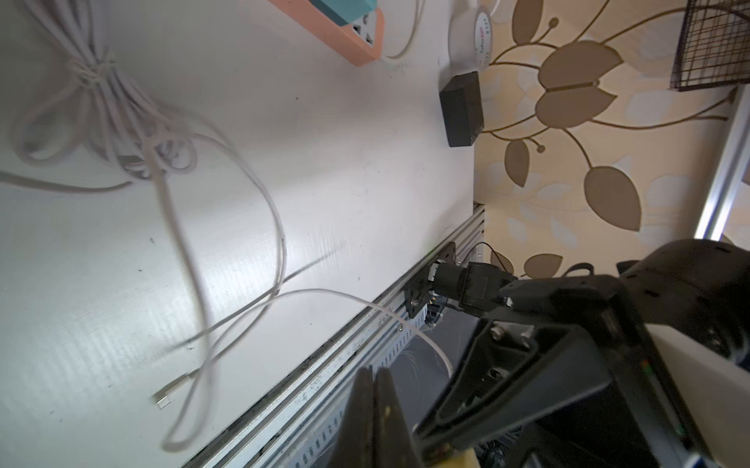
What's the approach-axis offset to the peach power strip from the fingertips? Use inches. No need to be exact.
~10 inches.
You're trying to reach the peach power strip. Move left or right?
Left.
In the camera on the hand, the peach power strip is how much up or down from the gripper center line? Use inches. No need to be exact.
5 inches up.
